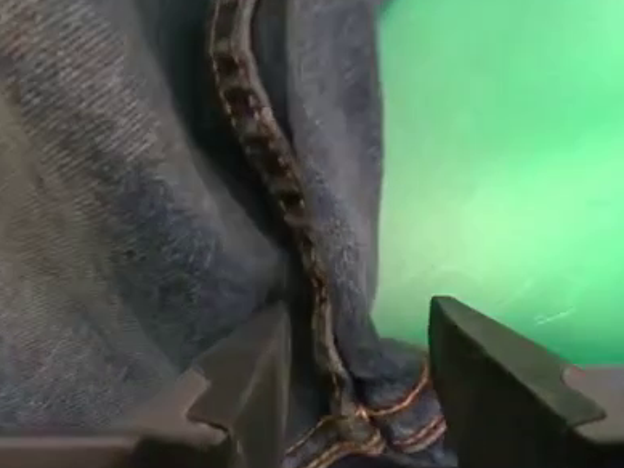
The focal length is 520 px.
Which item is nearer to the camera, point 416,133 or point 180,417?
point 180,417

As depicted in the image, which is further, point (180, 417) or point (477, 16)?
point (477, 16)

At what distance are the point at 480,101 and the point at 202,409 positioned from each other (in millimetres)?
147

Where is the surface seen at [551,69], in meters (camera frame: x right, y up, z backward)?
(0.081, 0.056, -0.178)

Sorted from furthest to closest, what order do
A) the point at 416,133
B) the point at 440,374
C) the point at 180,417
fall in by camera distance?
the point at 416,133
the point at 440,374
the point at 180,417

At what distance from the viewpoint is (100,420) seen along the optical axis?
0.393 feet

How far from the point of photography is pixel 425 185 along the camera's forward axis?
0.169 metres

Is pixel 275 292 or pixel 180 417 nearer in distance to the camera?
pixel 180 417

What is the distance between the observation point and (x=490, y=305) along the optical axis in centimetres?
17.1

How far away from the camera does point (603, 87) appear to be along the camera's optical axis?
0.593 feet

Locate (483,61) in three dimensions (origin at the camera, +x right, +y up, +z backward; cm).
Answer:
(5.7, 5.7, -17.5)

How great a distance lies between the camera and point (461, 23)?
17.4 centimetres

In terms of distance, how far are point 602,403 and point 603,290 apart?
13.1cm

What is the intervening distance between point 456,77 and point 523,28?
0.099ft

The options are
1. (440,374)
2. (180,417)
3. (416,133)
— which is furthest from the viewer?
(416,133)

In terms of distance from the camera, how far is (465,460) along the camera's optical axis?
0.087 m

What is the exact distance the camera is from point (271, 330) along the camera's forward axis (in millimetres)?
88

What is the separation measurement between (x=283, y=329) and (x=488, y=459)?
0.041 m

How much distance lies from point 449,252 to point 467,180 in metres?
0.024

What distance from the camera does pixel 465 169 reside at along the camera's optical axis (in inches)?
6.77

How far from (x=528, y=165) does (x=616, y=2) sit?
66 millimetres

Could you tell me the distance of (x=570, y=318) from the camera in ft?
0.578

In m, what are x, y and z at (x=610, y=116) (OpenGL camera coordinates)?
(0.103, 0.041, -0.181)
